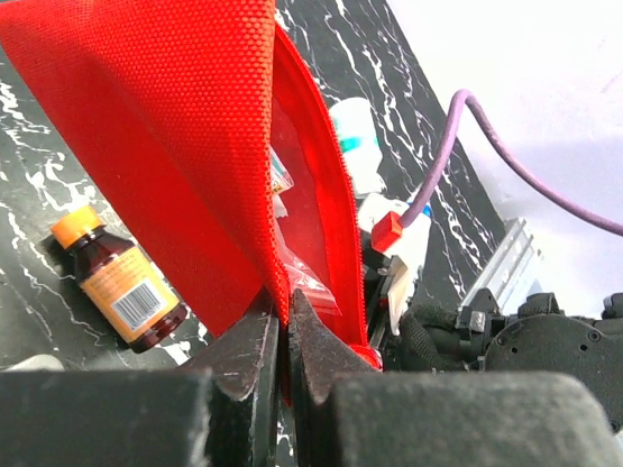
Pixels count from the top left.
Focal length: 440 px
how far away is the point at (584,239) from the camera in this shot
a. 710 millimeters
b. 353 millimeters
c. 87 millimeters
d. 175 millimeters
a
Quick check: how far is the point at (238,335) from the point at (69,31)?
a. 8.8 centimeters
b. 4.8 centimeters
a
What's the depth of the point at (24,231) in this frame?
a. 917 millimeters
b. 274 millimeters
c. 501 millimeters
b
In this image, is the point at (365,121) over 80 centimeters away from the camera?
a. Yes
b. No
b
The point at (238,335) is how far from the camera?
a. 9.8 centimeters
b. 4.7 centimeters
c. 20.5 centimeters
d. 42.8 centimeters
a
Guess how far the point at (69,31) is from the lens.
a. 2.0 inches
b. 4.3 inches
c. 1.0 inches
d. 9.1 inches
b
